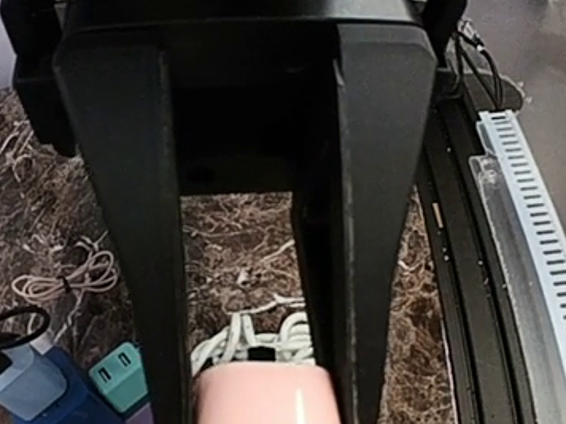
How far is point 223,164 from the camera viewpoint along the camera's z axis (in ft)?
0.446

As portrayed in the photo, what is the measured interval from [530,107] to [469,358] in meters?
0.318

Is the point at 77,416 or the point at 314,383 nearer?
the point at 314,383

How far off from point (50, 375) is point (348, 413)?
282 millimetres

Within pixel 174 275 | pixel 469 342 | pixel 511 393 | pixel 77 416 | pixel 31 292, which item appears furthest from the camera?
pixel 31 292

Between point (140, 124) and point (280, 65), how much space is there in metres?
0.032

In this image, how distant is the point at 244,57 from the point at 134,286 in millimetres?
48

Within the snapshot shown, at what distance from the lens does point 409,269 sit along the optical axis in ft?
1.505

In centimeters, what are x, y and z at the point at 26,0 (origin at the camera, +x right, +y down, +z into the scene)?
(-5.1, -4.4, 9.7)

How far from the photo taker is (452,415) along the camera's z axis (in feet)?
1.200

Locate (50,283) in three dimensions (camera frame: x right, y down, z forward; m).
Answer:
(-0.237, 0.071, 0.519)

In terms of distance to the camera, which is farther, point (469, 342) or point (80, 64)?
point (469, 342)

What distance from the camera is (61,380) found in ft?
1.067

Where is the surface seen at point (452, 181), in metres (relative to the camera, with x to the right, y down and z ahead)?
(0.165, -0.031, 0.516)

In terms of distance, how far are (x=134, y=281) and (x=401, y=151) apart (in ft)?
0.169

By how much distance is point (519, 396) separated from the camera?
1.194ft

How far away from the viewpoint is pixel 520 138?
0.538 metres

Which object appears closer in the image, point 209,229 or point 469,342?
point 469,342

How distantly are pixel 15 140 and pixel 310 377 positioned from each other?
749mm

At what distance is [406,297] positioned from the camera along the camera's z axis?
1.444 feet

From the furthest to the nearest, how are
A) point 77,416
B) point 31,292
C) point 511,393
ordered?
point 31,292 → point 511,393 → point 77,416

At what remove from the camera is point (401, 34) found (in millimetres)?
98

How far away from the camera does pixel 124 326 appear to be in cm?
46.9
